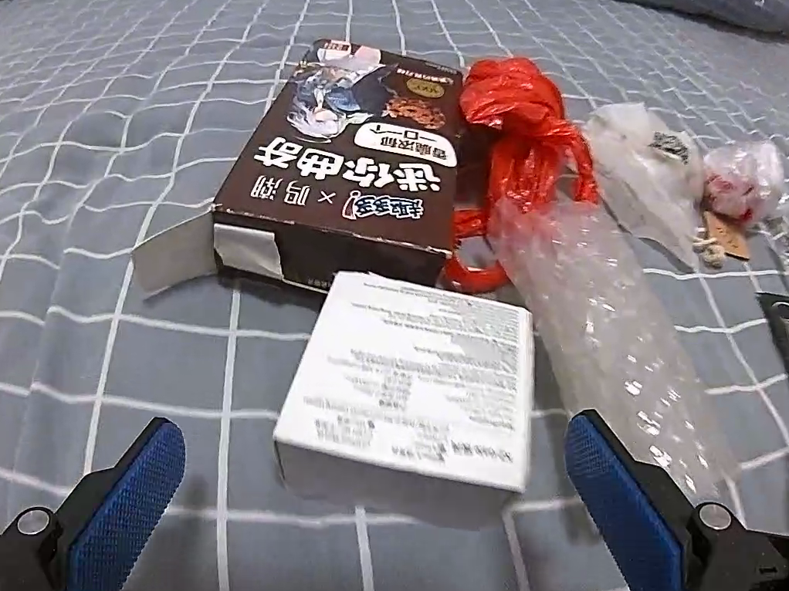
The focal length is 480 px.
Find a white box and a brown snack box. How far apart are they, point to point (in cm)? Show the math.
White box: at (408, 401), depth: about 13.2 cm
Brown snack box: at (344, 178), depth: about 18.1 cm
Difference across the image: about 7.8 cm
Depth difference = 18.1 - 13.2 = 4.9 cm
Total distance = sqrt(difference across the image^2 + depth difference^2) = sqrt(7.8^2 + 4.9^2) = 9.2 cm
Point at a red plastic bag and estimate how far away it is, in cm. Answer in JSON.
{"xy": [507, 95], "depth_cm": 21.3}
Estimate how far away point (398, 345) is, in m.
0.15
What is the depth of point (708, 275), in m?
0.22
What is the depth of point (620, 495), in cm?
8.0
